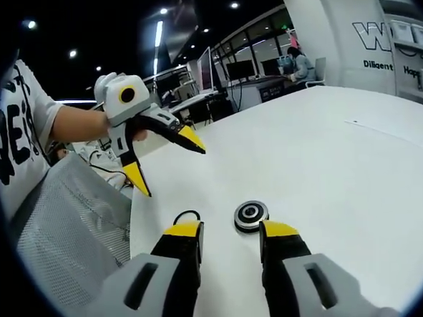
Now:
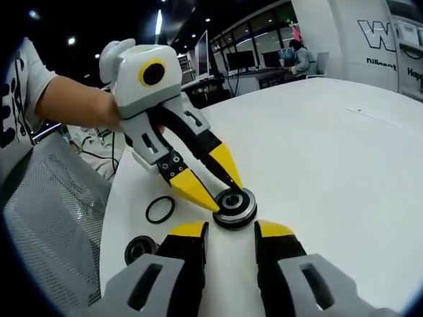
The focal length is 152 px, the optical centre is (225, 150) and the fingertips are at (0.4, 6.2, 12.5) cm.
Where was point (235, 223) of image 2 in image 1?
[252, 228]
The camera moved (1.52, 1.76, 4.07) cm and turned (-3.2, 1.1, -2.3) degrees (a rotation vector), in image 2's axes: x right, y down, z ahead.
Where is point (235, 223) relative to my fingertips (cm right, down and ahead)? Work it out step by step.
Match in image 1: (252, 228)
Lens distortion: too large to triangulate
Estimated depth ≈ 12.2 cm
Right of the camera ≈ 0.9 cm
Down from the camera ≈ 6.3 cm
From the fingertips = (right, down, depth) - fingertips = (0.9, 6.3, 12.2) - (0.4, 6.2, 12.5) = (0.5, 0.1, -0.3) cm
Between the fingers? yes
